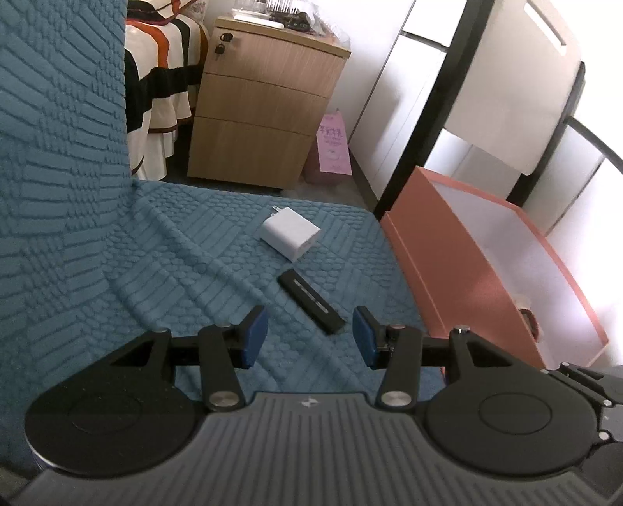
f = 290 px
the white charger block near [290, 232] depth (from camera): 329 millimetres
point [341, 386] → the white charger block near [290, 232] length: 174 millimetres
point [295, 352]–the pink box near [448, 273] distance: 189 millimetres
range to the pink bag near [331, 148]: 1190 millimetres
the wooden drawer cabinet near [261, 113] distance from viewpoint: 838 millimetres
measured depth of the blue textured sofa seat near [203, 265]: 290 millimetres
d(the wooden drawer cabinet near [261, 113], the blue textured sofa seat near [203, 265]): 695 millimetres
